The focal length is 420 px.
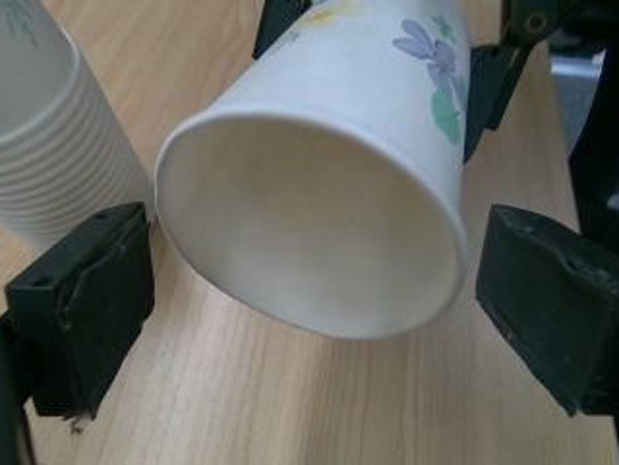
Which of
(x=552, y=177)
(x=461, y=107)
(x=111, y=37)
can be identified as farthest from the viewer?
(x=111, y=37)

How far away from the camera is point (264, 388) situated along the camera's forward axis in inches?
7.58

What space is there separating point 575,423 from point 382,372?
8.5 cm

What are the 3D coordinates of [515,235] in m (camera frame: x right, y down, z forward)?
(0.043, 0.001, 0.089)

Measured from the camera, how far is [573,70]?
3.840ft

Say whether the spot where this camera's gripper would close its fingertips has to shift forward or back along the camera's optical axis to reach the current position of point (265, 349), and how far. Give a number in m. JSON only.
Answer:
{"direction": "forward", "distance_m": 0.089}

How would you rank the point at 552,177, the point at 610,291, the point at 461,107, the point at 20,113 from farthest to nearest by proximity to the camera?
the point at 552,177 → the point at 20,113 → the point at 461,107 → the point at 610,291

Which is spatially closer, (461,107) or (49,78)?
(461,107)

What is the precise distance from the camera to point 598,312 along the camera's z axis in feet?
0.23

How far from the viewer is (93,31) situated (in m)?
0.32

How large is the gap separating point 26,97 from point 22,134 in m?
0.01

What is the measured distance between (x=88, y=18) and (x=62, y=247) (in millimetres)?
328

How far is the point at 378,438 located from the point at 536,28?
163 mm

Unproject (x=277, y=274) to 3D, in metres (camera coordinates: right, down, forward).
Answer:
(-0.010, 0.012, 0.124)

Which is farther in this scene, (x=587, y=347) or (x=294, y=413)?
(x=294, y=413)

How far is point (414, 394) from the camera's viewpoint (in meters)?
0.19

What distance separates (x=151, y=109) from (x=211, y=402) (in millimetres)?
192

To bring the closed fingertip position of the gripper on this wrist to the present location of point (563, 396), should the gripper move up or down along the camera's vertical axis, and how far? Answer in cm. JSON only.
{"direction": "down", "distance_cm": 2.7}

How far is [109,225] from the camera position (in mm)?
85

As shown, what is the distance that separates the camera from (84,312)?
7.1 cm

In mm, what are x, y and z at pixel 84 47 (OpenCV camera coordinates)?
(-170, -139, 307)

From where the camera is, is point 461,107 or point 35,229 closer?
point 461,107

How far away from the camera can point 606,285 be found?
69mm

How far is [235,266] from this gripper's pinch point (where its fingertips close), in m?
0.03

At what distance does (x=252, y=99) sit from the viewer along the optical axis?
79 mm

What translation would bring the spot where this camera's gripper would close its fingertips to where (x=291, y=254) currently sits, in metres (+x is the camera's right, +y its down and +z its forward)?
(-0.010, 0.005, 0.014)

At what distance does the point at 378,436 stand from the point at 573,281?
136 millimetres
